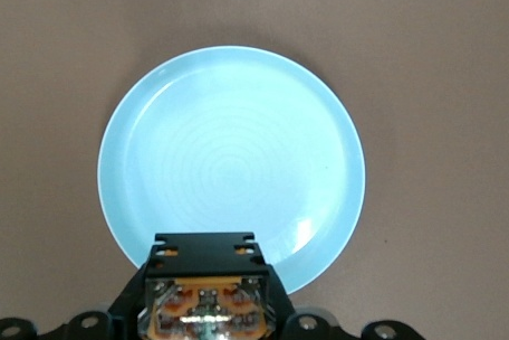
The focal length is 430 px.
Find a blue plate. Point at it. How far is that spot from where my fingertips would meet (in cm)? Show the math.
Where the fingertips would meet: pixel (207, 301), depth ≈ 16.4 cm
Blue plate: pixel (229, 139), depth ≈ 31.3 cm
Ahead = object depth − fingertip depth = 31.3 − 16.4 = 14.9 cm
Right of the fingertips ≈ 0.6 cm
Down from the fingertips ≈ -6.1 cm
Distance = √(ahead² + right² + down²) = √(14.9² + 0.6² + (-6.1)²) = 16.1 cm
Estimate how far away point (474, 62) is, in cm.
30.2
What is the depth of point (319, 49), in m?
0.305
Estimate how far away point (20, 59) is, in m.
0.312
